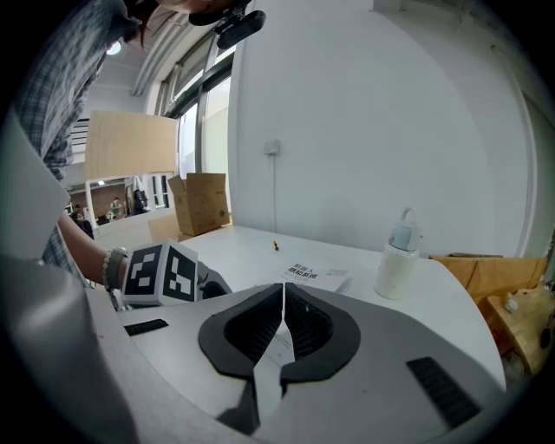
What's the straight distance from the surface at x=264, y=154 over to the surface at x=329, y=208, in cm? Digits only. 50.1
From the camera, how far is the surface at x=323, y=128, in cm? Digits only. 56.3
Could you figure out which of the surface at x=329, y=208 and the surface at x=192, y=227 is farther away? surface at x=192, y=227
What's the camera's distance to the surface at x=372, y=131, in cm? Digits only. 46.5
